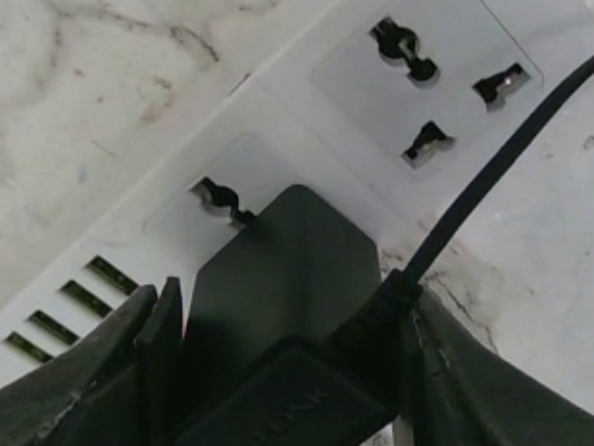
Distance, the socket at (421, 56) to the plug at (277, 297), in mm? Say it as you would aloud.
fifty-four millimetres
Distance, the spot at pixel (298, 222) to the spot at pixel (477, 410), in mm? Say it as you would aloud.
seventy millimetres
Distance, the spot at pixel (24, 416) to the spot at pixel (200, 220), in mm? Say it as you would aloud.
eighty-two millimetres
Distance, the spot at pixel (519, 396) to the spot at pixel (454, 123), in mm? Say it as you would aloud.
seventy-four millimetres
